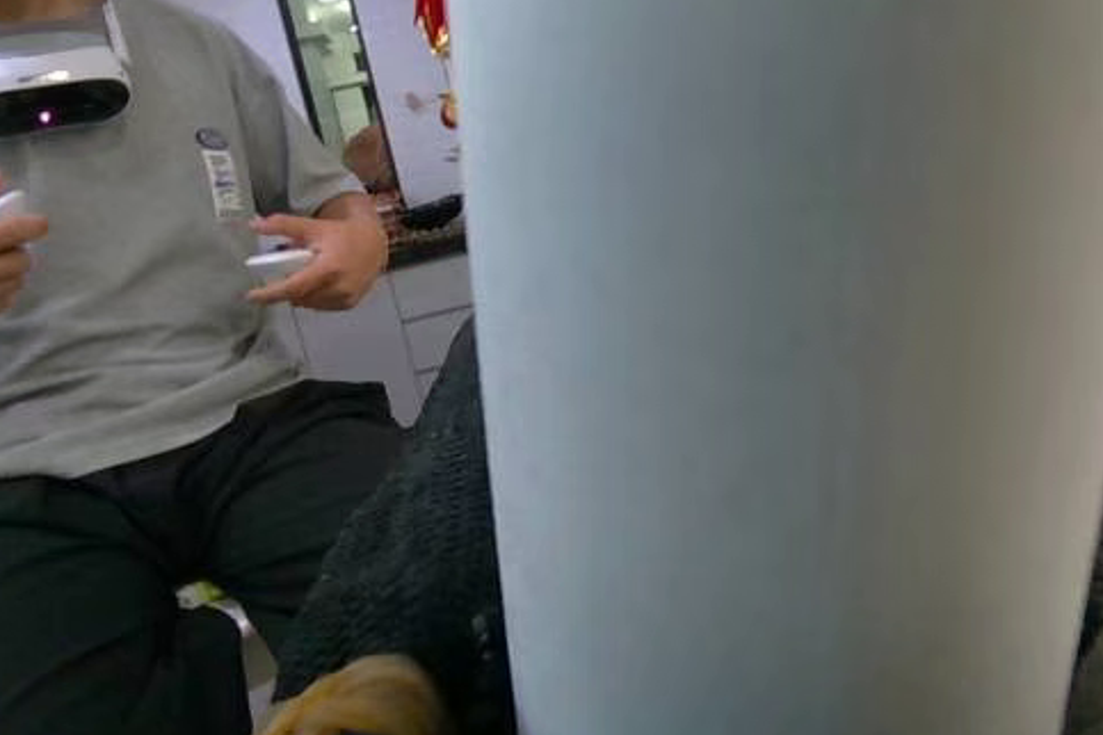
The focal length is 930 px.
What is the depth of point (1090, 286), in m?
0.056
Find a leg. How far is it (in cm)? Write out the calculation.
Position in the image: (304, 453)
Endpoints: (219, 583), (342, 385)
Span in the image = √((342 − 219)² + (583 − 385)²) = 233 px
True span ≈ 23.6 cm
Distance = focal length × true span ÷ span in the image = 930 × 23.6 ÷ 233 = 94.2 cm
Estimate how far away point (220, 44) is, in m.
1.059
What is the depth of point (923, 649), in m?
0.060
